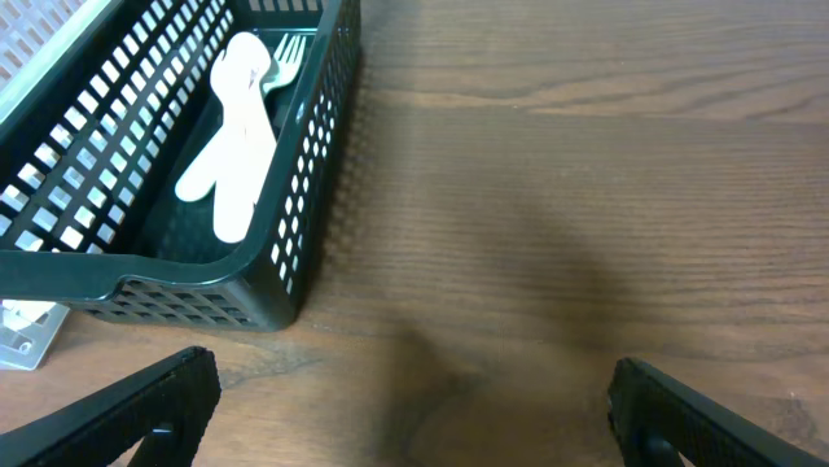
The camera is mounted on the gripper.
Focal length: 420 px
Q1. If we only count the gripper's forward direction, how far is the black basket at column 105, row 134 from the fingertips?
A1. about 5.9in

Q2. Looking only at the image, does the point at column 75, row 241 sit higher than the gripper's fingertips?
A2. yes

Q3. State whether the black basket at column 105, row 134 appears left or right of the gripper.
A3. left

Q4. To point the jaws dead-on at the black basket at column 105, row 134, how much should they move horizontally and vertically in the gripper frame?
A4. 6.4in left; 1.0in up

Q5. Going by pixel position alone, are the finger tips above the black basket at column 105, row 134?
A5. no

